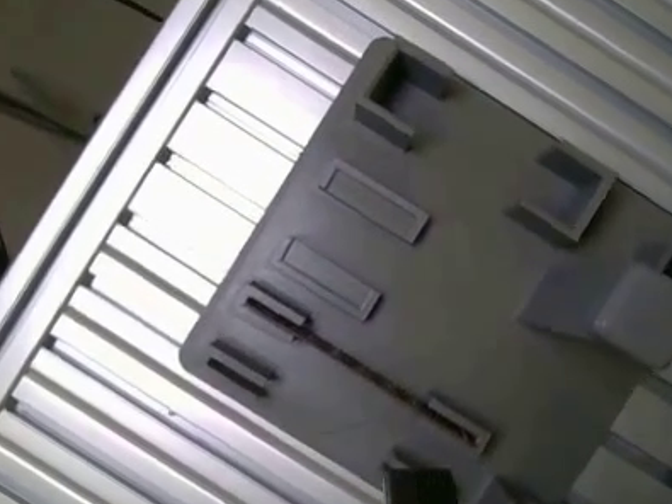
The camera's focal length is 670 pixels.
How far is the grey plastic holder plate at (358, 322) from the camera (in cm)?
35.8
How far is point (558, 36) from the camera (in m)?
0.361
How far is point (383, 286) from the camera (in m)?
0.355
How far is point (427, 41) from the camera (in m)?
0.361
